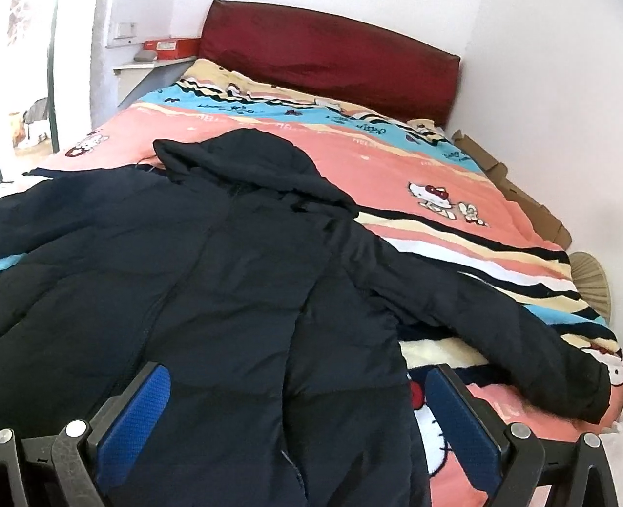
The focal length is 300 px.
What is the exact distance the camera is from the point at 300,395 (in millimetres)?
211

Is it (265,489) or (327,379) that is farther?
(327,379)

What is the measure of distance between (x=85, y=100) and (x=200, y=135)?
799 mm

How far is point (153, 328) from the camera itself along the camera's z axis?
0.24 metres

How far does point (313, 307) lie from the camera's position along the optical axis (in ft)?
0.99

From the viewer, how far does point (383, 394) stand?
0.22 meters

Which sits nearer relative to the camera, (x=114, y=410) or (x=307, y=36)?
(x=114, y=410)

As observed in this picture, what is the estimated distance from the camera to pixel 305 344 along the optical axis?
254mm

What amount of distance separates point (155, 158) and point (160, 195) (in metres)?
0.24

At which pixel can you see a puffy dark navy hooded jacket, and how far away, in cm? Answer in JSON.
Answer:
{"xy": [174, 315], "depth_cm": 25.6}

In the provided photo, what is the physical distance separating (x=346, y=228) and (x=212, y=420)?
1.050 feet

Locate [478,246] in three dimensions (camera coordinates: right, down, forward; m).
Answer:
(0.393, -0.022, 0.628)

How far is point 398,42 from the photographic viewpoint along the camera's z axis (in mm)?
1305

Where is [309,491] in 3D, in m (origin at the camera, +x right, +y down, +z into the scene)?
(0.001, 0.146, 0.143)

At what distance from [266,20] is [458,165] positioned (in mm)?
1228

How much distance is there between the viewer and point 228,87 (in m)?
1.28

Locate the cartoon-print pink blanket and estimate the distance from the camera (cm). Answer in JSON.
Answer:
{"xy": [389, 174], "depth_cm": 86.0}

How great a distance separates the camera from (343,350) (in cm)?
25.7

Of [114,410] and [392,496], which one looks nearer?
[114,410]
